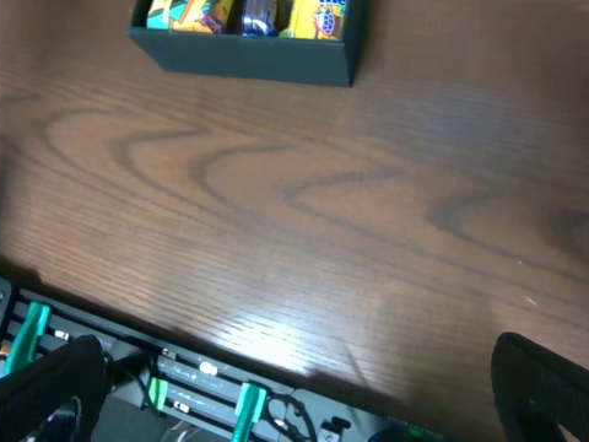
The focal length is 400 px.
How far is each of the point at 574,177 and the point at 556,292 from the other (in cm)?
9.8

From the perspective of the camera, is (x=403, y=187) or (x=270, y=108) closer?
(x=403, y=187)

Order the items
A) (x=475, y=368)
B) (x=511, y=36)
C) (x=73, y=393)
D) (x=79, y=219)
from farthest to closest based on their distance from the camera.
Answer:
(x=79, y=219), (x=511, y=36), (x=475, y=368), (x=73, y=393)

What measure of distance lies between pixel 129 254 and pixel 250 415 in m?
0.199

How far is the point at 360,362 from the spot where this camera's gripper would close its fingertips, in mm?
274

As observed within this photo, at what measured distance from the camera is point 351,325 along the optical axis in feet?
1.160

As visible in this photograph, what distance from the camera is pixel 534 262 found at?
1.087ft

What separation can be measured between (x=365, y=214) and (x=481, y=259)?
0.106 m

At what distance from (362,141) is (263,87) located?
0.383 ft

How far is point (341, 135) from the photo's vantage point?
1.245 ft

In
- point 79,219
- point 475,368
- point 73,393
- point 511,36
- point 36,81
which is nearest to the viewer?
point 73,393

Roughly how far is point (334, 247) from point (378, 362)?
107 millimetres

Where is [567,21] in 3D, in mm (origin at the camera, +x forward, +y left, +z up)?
(353, -244, 178)

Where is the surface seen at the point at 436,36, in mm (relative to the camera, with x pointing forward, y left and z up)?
(375, -134, 175)

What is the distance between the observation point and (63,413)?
85mm

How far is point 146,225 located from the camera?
0.407 metres

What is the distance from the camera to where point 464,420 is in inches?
12.80

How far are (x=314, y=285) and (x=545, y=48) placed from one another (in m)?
0.297

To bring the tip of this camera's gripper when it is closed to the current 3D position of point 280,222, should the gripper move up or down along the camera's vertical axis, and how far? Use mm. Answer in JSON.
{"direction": "up", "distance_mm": 33}

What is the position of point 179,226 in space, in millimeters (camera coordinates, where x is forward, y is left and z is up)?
(400, 115, -6)

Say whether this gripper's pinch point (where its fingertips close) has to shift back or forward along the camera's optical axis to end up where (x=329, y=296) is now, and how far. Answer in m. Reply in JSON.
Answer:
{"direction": "forward", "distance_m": 0.266}

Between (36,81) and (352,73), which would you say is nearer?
(352,73)

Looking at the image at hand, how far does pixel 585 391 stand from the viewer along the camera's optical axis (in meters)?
0.067

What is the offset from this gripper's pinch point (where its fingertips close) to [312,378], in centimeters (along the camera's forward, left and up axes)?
(25.9, -1.6, -10.6)

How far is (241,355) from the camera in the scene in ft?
1.211

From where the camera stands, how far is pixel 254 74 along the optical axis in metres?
0.395
